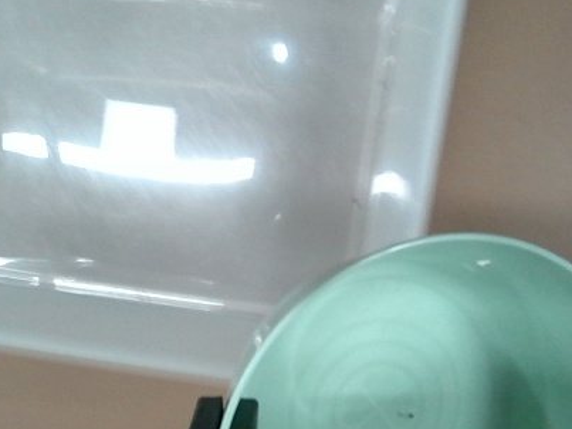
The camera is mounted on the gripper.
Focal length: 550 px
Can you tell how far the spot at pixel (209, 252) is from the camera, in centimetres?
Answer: 35.8 centimetres
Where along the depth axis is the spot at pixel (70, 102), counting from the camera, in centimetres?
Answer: 35.1 centimetres
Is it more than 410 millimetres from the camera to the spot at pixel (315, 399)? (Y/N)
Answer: N
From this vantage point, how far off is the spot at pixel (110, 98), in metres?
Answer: 0.351 metres
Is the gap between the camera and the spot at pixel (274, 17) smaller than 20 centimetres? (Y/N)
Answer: N
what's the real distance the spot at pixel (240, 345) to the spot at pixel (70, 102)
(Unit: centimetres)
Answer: 19.0 centimetres
